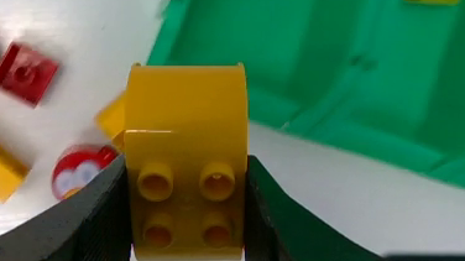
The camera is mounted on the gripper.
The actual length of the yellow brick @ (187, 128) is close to 5.4 cm.
